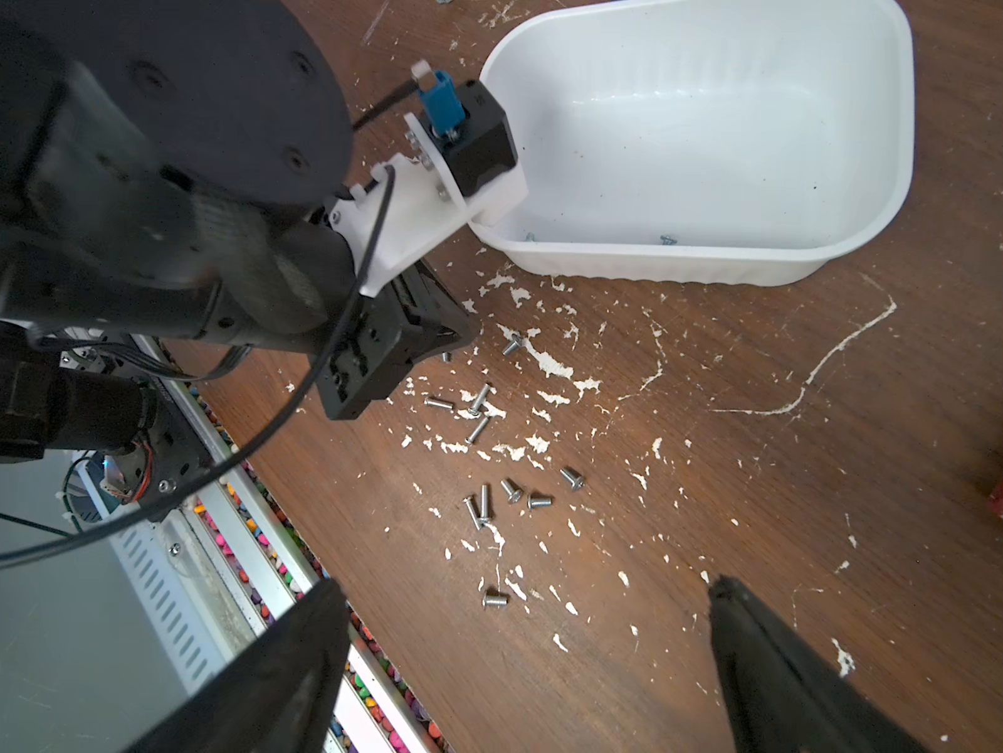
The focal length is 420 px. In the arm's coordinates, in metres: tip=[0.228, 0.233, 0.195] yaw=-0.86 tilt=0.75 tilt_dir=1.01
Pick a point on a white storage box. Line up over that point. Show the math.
White storage box: at (714, 123)
Spot straight below the gripper: (601, 525)
Error right in the picture ≈ 0.089 m
Error up in the picture ≈ 0.257 m
Picture right, in the arm's axes = (cos(yaw), sin(yaw)) = (cos(-0.86), sin(-0.86)) = (0.652, -0.758)
Picture up, in the arm's axes = (-sin(yaw), cos(yaw)) = (0.758, 0.652)
Move = error right × picture right + error up × picture up = 0.089 × (0.652, -0.758) + 0.257 × (0.758, 0.652) = (0.253, 0.100) m
Goal = tip + move = (0.228, 0.233) + (0.253, 0.100) = (0.481, 0.333) m
Length of the move = √(0.253² + 0.100²) = 0.272 m
Lined up before moving (within 0.02 m)? 0.272 ≥ 0.02, so no
